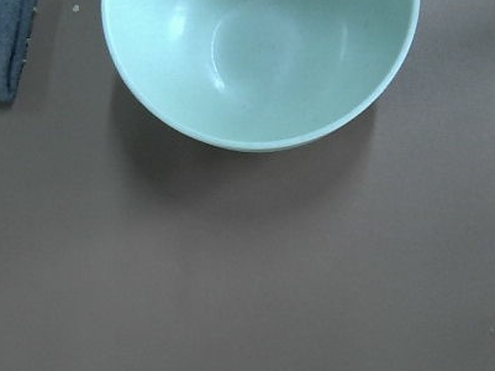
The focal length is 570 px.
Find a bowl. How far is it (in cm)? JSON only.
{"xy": [257, 41], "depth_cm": 29.3}
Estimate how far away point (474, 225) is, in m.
0.278
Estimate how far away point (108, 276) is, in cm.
29.0
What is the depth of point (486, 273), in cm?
27.5
